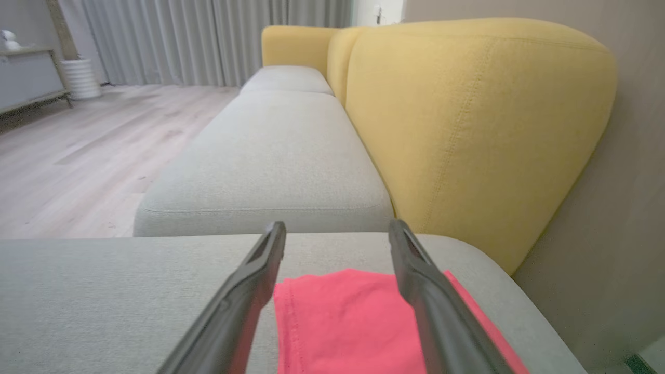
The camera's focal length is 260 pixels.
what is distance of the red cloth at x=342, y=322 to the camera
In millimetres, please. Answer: I'd estimate 205 mm.
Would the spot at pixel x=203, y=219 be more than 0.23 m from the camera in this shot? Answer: yes
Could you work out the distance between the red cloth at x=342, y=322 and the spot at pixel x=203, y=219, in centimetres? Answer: The distance is about 39.3 cm.
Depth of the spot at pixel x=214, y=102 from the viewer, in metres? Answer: I'd say 2.505 m.
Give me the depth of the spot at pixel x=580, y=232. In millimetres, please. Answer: Depth: 476 mm.
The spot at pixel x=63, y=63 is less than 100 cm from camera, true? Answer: no
